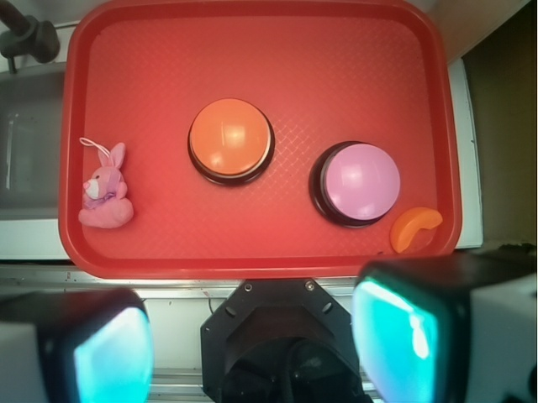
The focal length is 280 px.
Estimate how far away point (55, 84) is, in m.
0.289
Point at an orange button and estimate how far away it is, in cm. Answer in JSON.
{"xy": [231, 141], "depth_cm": 25.4}
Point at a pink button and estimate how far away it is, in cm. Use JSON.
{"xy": [361, 182], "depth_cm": 25.1}
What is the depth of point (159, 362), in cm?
27.1
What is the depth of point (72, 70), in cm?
27.6
